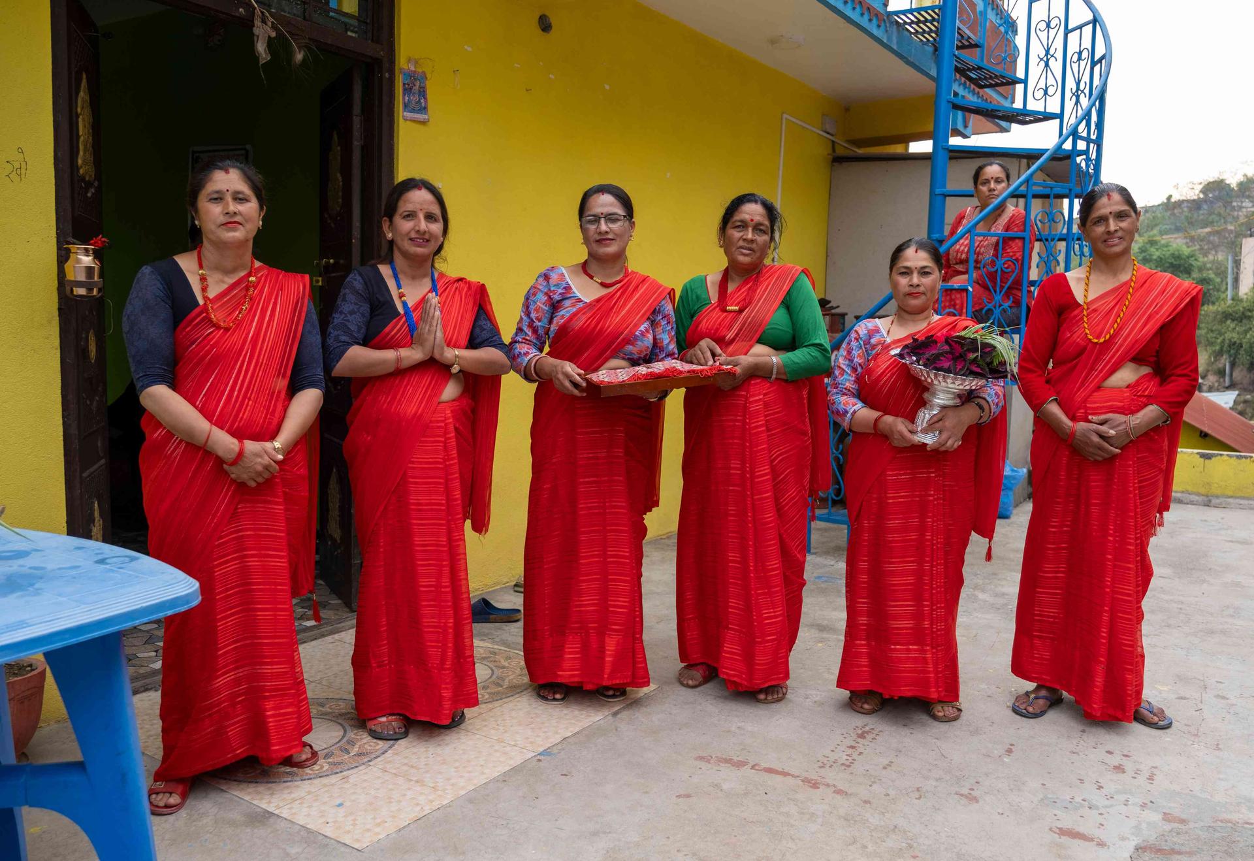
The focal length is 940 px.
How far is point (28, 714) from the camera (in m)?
3.039
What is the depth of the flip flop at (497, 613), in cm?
473.8
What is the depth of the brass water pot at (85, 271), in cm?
324.0
